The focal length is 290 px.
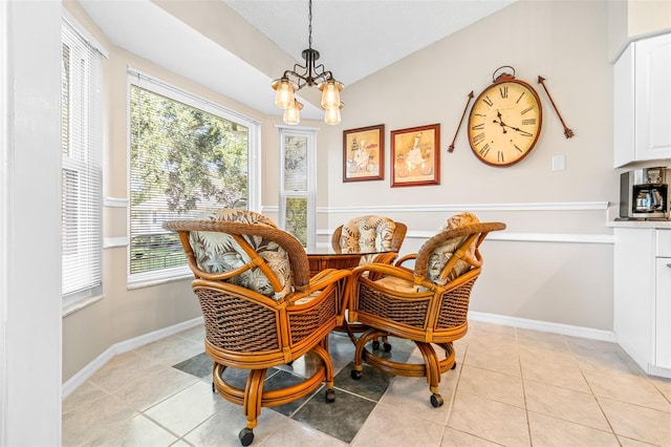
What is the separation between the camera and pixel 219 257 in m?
1.19

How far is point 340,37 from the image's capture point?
2.74m

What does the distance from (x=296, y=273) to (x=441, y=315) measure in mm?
822

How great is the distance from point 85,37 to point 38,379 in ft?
7.26

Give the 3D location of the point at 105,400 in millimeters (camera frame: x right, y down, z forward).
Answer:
(-1249, 959, 1550)

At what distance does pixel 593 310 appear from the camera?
2373 millimetres

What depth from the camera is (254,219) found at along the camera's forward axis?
3.73 feet

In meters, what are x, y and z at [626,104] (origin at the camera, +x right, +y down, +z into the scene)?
(2.14, -0.88, 2.10)

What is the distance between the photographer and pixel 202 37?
81.4 inches

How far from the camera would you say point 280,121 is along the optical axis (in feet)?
11.5

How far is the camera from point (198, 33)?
2021mm

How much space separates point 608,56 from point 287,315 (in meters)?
3.15

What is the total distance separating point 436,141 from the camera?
2.96 metres

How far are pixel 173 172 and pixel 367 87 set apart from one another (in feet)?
7.56

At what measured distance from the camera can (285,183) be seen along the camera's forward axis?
11.9ft

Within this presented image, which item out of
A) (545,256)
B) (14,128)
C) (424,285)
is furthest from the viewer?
(545,256)

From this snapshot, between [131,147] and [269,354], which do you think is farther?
[131,147]

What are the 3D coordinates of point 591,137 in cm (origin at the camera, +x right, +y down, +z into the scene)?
(212, -71, 236)

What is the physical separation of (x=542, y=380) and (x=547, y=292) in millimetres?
1054

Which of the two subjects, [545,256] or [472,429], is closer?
[472,429]

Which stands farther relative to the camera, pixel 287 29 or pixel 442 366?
pixel 287 29

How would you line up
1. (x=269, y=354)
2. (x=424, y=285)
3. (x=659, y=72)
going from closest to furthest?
(x=269, y=354) → (x=424, y=285) → (x=659, y=72)

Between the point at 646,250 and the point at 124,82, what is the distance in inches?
151
